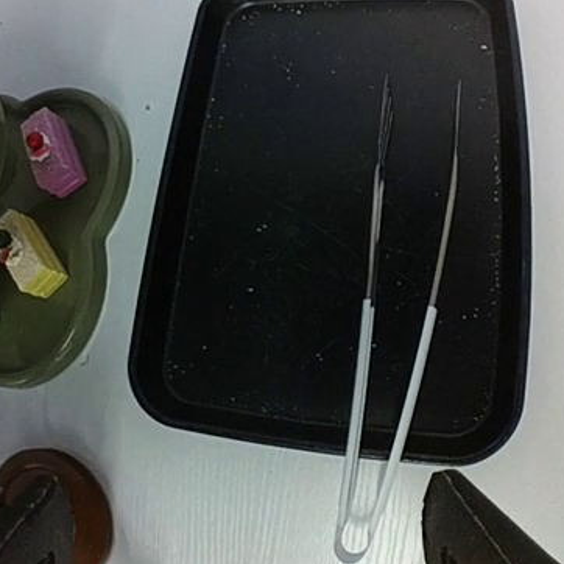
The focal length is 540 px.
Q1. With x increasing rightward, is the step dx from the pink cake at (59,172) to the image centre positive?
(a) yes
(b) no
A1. a

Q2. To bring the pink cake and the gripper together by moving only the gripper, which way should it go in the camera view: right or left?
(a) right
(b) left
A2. b

